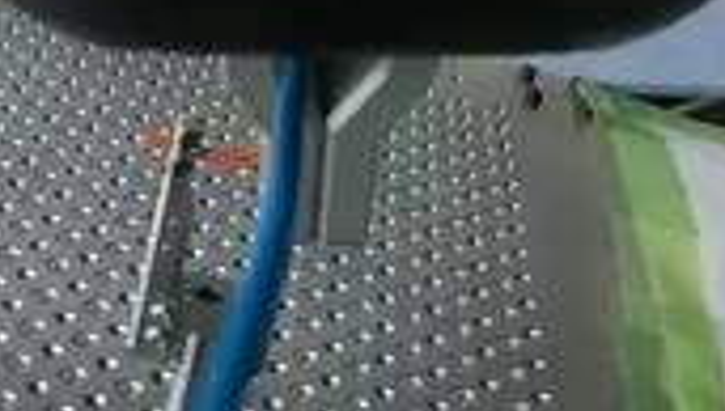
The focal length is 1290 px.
estimated depth of the orange-tipped post @ <158, 239>	283 mm
the point at <502, 374> camera depth	505 mm
the point at <239, 273> z distance from camera	517 mm
depth of the point at <587, 290>	573 mm
